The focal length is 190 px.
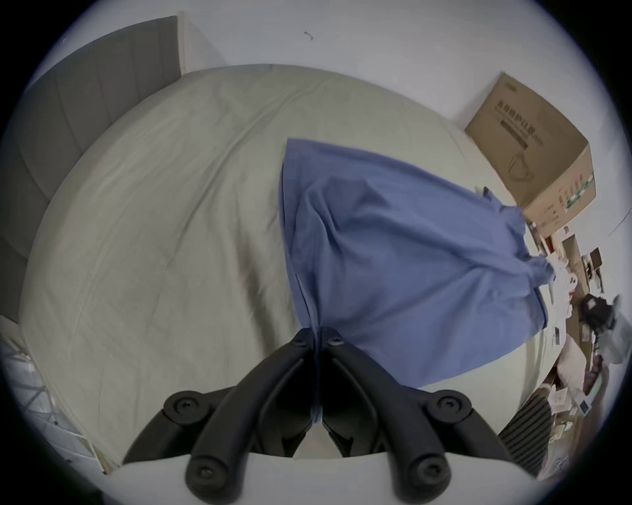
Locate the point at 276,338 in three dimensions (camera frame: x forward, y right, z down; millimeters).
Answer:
(133, -31, 66)

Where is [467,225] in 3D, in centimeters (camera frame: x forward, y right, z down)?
(23.2, 24.0, -4.5)

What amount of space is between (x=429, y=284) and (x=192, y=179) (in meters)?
0.29

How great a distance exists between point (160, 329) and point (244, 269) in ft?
0.31

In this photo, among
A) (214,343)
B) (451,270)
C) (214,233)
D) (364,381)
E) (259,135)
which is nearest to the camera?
(364,381)

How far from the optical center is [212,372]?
0.363 feet

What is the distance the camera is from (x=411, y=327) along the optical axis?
0.15 metres

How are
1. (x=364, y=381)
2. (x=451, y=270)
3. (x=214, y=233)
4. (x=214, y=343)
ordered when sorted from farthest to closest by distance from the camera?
(x=451, y=270), (x=214, y=233), (x=214, y=343), (x=364, y=381)

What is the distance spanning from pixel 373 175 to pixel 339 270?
0.14m

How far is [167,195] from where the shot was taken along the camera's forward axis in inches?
6.38

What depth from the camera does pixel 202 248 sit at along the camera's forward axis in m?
0.15

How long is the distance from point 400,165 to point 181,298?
316 millimetres

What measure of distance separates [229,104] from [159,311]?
383mm

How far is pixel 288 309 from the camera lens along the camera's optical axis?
14.4cm

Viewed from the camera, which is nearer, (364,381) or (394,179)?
(364,381)

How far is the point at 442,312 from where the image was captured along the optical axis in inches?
6.53

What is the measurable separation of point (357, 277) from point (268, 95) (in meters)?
0.42

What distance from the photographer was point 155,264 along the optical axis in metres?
0.13

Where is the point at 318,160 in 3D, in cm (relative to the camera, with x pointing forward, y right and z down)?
(21.7, 0.2, -11.6)

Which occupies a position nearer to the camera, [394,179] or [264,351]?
[264,351]

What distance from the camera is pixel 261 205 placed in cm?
17.9

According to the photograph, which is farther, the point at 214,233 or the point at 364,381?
the point at 214,233

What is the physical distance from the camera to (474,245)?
20.7cm
